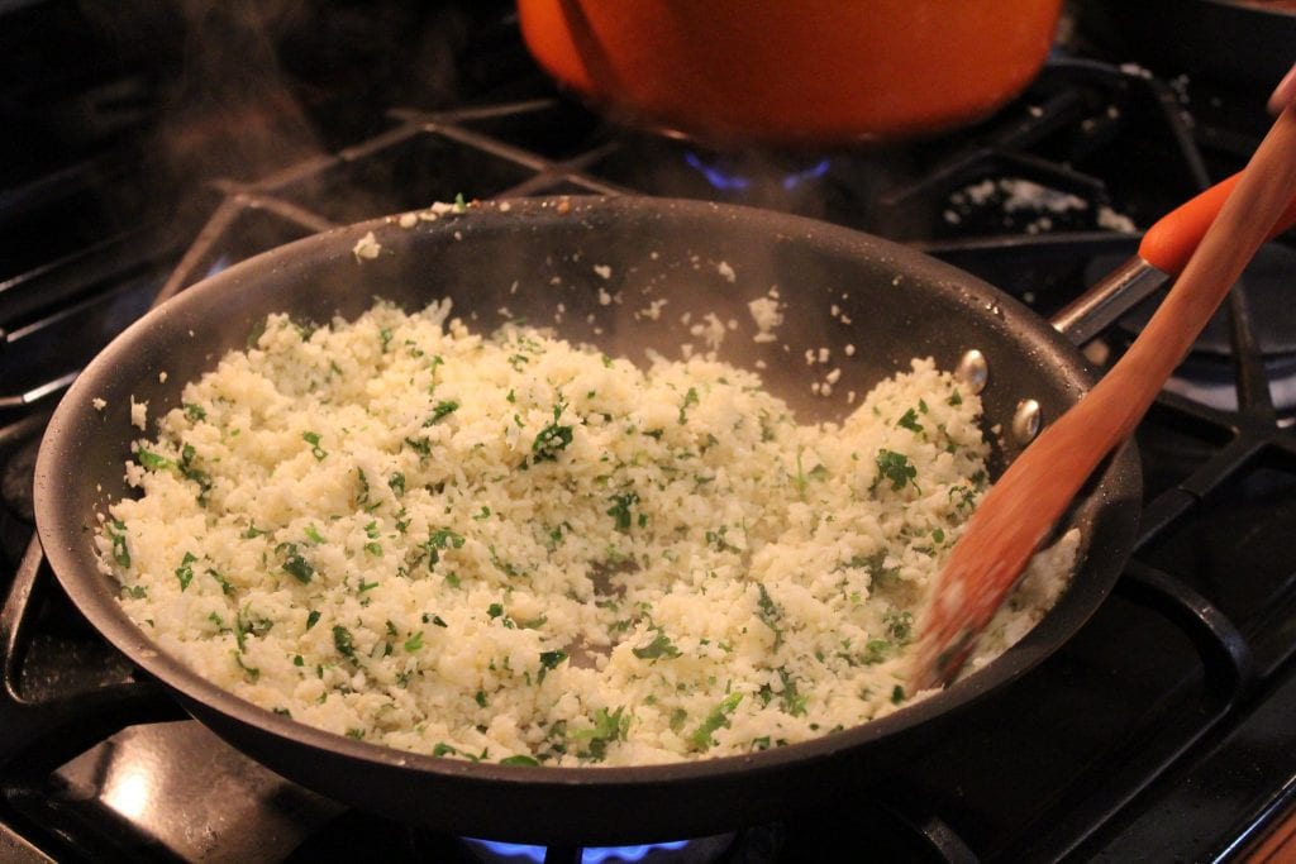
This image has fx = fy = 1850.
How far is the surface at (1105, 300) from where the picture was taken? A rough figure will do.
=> approx. 56 centimeters
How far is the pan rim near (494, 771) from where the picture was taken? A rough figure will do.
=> approx. 42 centimeters
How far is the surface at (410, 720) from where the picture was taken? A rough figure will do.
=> approx. 49 centimeters
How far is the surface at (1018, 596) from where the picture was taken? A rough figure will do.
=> approx. 51 centimeters
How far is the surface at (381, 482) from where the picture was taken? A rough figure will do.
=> approx. 56 centimeters
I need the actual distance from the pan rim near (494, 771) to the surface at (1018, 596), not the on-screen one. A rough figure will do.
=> approx. 17 centimeters
